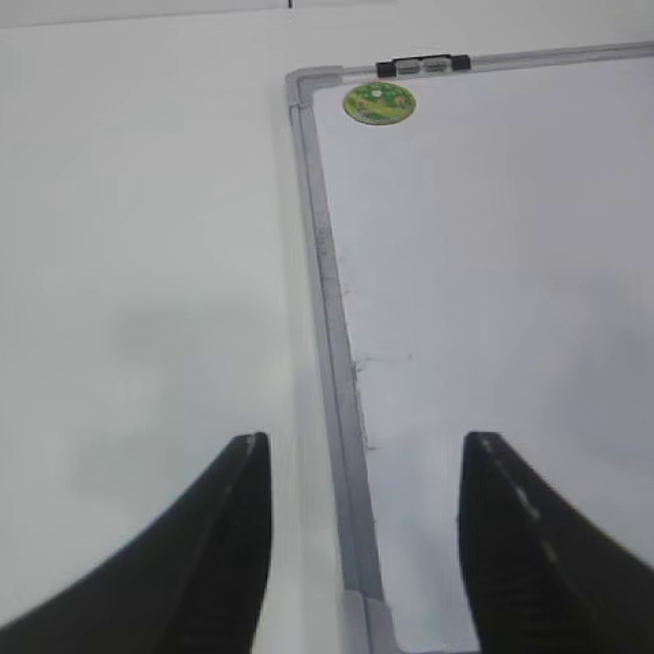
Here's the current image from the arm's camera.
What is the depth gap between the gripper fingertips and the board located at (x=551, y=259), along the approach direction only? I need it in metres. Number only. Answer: 0.292
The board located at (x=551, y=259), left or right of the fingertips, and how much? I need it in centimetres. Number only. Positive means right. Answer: 11.6
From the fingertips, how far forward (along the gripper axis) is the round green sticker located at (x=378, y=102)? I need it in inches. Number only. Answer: 16.9
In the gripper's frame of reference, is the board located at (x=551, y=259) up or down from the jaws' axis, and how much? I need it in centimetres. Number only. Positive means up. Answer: -4.5
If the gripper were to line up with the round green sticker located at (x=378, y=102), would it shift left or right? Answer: right
